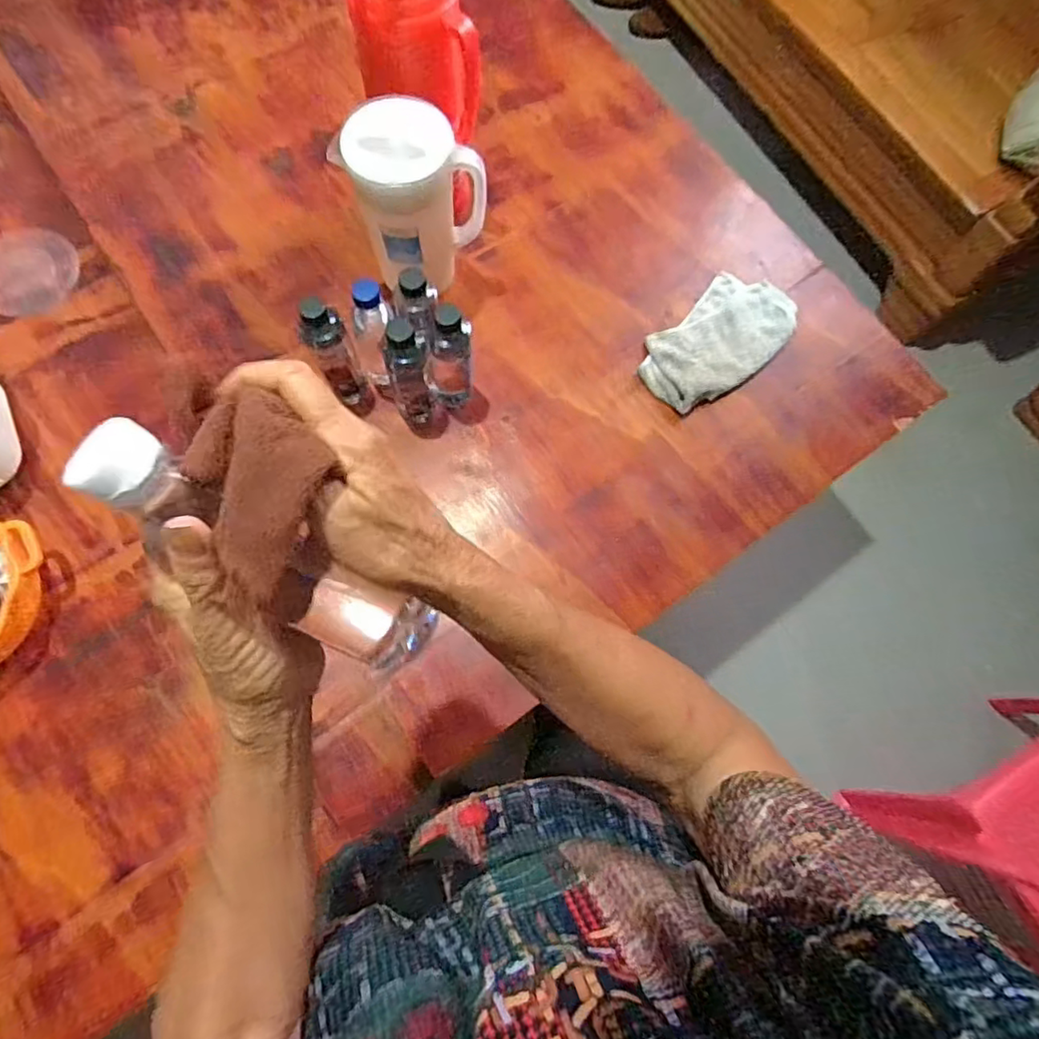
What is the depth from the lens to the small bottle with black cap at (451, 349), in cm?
75.9
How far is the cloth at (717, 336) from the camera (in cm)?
88.5
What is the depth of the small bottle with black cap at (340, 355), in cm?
76.8
